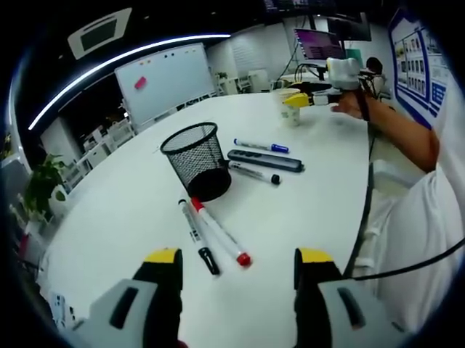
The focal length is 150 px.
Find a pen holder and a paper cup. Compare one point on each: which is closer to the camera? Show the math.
Pen holder: pixel (192, 150), depth ≈ 18.2 cm
Paper cup: pixel (289, 114), depth ≈ 34.7 cm
Compare the depths: 18.2 < 34.7
Closer to the camera: pen holder
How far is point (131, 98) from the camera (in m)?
0.896
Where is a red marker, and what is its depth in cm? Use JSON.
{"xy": [225, 238], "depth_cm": 16.4}
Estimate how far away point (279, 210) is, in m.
0.191
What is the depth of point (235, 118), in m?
0.537
